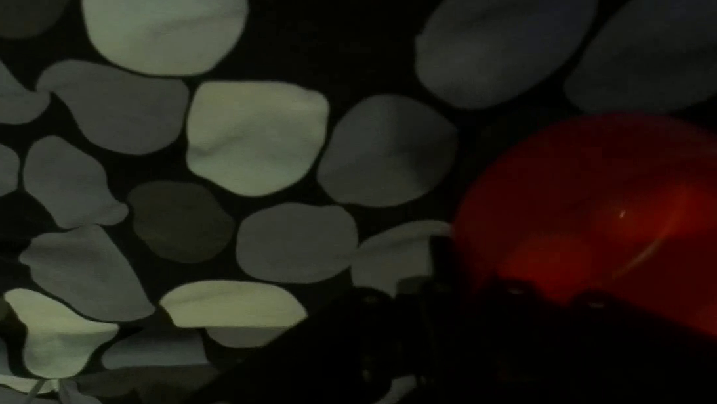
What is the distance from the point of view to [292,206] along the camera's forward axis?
0.198m

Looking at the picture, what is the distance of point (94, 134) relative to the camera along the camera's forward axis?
7.45 inches

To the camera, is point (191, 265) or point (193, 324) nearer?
point (191, 265)

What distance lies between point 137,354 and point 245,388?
0.873 ft

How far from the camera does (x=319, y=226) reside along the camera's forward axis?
8.09 inches

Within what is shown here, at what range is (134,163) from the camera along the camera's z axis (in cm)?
19.7

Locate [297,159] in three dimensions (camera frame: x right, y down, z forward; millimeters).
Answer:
(-23, -16, 181)

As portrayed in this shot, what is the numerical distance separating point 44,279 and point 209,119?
18.1 centimetres

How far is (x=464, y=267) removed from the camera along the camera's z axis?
153mm

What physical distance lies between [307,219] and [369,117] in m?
0.059

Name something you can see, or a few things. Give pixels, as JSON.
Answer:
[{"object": "pink bowl", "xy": [623, 209]}]

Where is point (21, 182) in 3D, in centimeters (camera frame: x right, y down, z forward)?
(-15.3, -0.9, 22.0)

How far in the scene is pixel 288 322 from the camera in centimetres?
26.1

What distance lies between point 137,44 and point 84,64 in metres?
0.024

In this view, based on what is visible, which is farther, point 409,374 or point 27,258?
point 27,258

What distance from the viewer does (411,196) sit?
0.185m

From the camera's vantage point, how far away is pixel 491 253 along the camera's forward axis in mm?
141

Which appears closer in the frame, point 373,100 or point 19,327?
point 373,100
